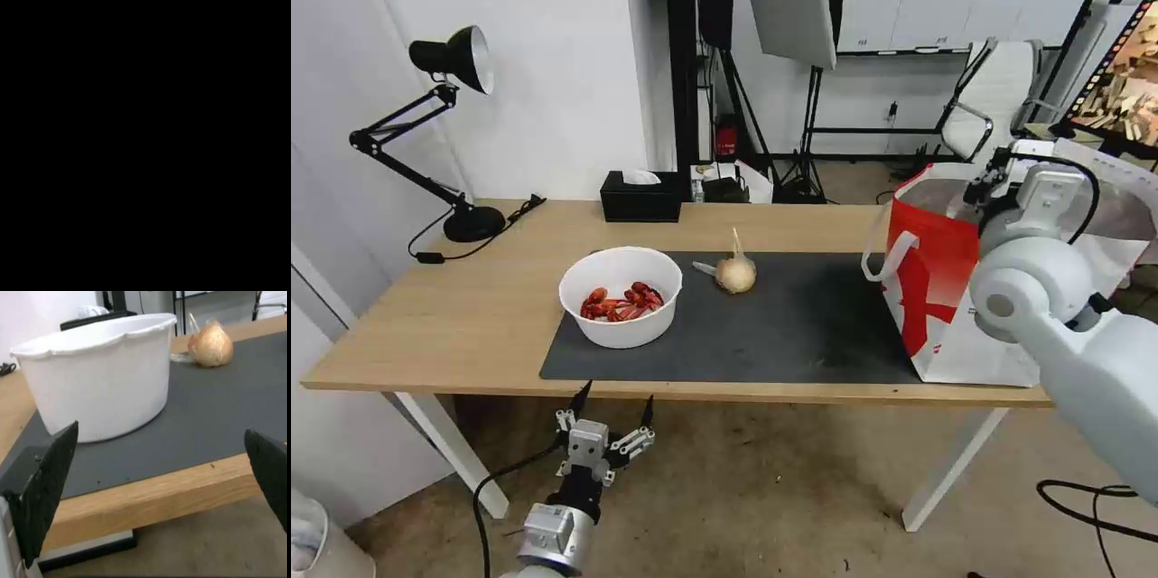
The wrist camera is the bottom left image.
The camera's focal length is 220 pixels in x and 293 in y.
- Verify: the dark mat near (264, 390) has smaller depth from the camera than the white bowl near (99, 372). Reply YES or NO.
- NO
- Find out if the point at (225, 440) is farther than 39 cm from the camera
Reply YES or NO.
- NO
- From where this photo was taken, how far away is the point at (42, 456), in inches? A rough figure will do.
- approximately 4 in
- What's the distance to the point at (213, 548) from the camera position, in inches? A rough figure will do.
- approximately 41 in
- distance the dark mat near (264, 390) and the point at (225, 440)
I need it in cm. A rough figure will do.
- approximately 13 cm
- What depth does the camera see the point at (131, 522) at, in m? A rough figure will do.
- approximately 0.19 m
